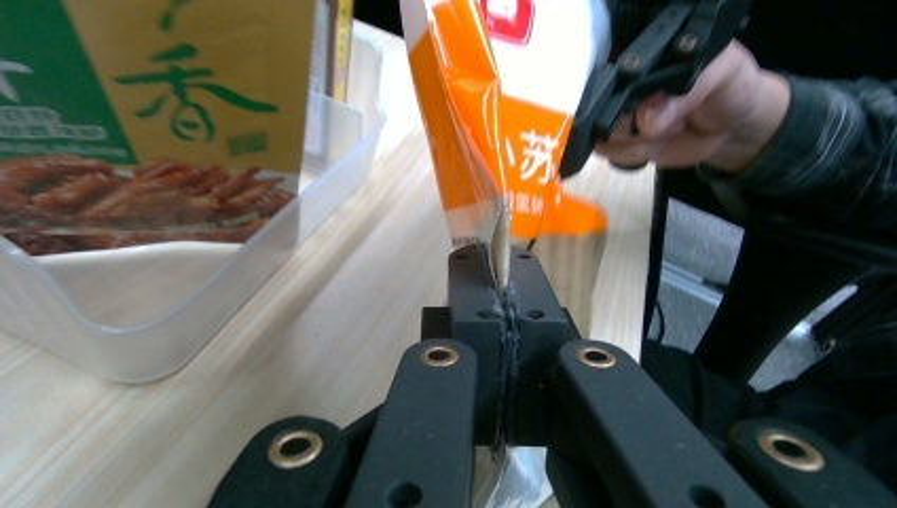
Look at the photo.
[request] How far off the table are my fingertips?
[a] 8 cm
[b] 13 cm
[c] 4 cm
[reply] b
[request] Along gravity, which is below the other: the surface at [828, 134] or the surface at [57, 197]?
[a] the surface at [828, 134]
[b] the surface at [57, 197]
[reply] b
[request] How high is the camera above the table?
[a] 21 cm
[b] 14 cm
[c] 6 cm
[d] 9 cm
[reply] a
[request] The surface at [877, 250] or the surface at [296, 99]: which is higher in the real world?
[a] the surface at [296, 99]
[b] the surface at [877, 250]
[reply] a
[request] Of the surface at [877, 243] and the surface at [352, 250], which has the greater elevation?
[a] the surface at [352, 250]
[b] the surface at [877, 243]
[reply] b
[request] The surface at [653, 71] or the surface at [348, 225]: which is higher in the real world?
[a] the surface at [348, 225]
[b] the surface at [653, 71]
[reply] b
